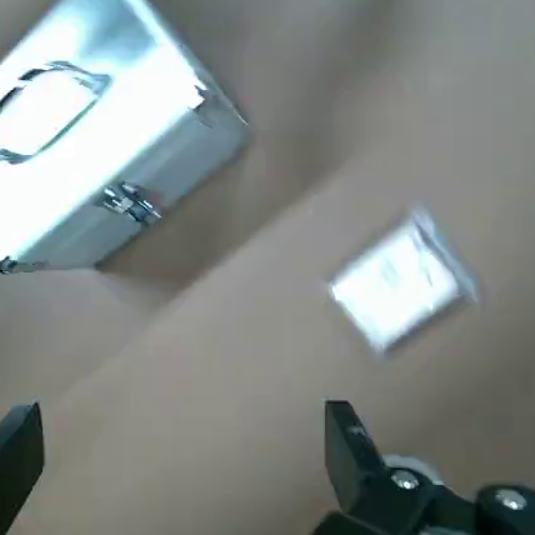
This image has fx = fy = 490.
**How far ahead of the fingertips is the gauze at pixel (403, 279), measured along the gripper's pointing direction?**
11.9 in.

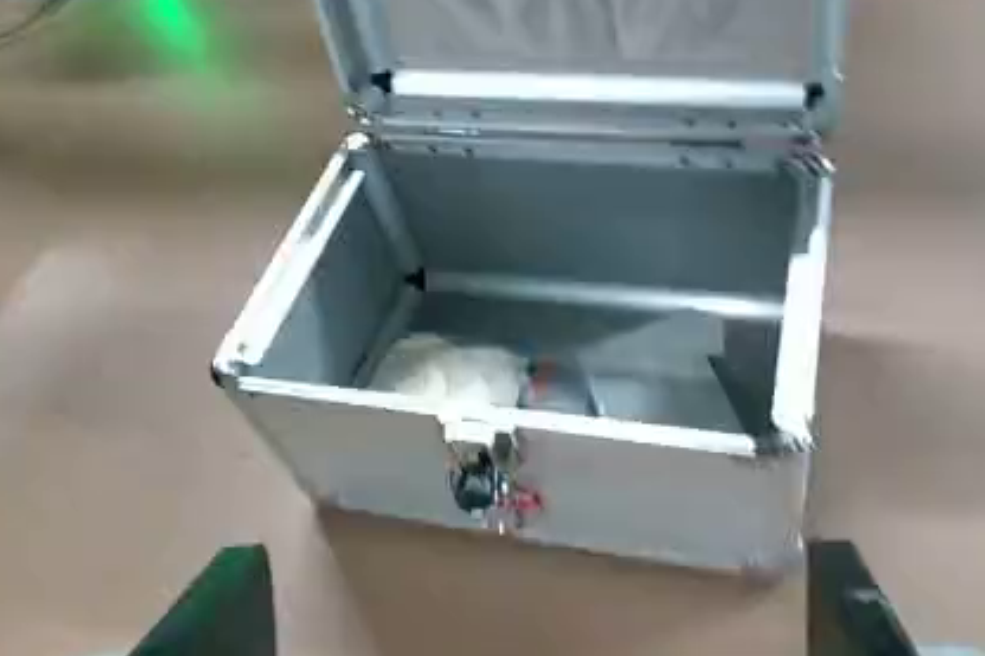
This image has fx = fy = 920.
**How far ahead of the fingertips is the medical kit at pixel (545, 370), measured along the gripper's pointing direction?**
13.3 in.

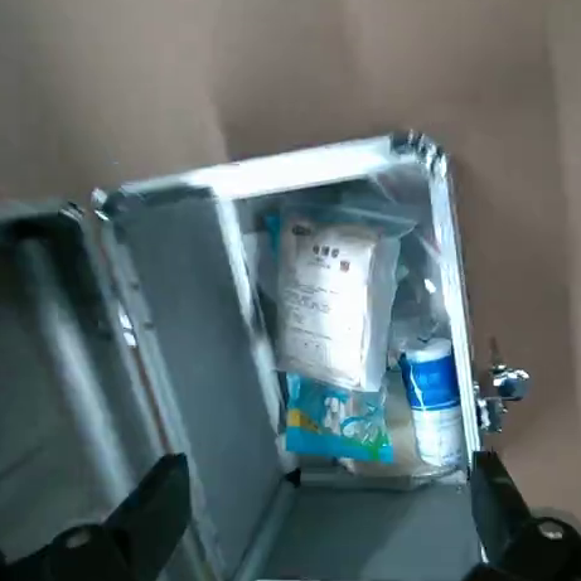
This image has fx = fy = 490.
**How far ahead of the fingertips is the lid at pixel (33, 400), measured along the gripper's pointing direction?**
2.4 in.

